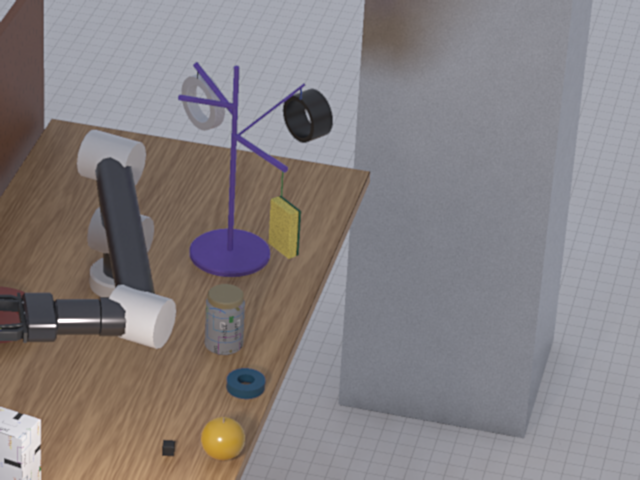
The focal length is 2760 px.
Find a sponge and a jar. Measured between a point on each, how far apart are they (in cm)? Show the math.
Sponge: pixel (284, 227), depth: about 515.8 cm
Jar: pixel (224, 319), depth: about 506.1 cm
Offset across the image: about 20.1 cm
Depth offset = 515.8 - 506.1 = 9.7 cm
Distance = sqrt(offset across the image^2 + depth offset^2) = sqrt(20.1^2 + 9.7^2) = 22.3 cm
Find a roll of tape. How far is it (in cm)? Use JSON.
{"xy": [315, 112], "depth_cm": 531.0}
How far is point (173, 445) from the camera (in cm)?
483.7
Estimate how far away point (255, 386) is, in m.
5.001
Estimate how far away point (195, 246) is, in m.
5.391
